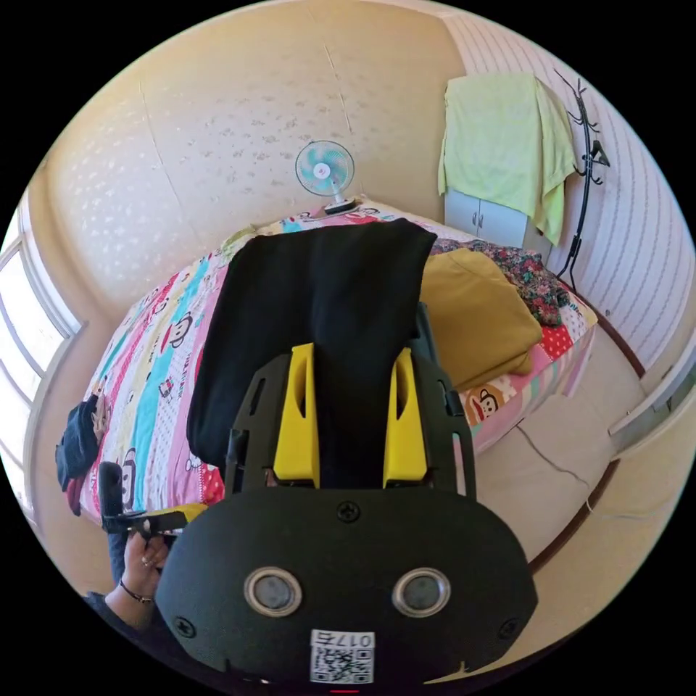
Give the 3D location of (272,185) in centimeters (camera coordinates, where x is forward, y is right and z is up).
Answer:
(96.3, -48.1, 107.1)

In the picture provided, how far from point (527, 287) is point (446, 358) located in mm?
238

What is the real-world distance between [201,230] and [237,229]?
254mm

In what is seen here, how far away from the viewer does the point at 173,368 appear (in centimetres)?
44.9

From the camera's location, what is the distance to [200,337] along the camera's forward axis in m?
0.498

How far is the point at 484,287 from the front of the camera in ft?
0.862

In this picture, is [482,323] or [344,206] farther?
[344,206]

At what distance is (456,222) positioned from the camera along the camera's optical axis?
1.238 meters

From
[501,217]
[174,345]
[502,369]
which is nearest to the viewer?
[502,369]

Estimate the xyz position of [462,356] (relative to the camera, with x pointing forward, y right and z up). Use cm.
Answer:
(24.3, 14.8, 0.0)

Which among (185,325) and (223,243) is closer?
(185,325)

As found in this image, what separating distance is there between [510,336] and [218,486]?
45.9 cm

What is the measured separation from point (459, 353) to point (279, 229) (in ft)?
3.876

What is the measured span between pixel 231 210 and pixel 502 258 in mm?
1461

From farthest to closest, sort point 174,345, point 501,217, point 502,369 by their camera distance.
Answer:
1. point 501,217
2. point 174,345
3. point 502,369

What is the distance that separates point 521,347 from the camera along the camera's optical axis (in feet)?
0.704

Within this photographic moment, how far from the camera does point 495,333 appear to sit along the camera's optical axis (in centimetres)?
23.4

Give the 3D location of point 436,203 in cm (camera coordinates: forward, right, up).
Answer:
(127.3, 70.1, 121.8)

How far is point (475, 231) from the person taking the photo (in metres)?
1.100

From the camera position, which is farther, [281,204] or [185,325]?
[281,204]

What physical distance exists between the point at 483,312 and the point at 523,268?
0.666 feet

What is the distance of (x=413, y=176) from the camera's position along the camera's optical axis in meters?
1.092

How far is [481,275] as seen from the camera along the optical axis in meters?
0.274
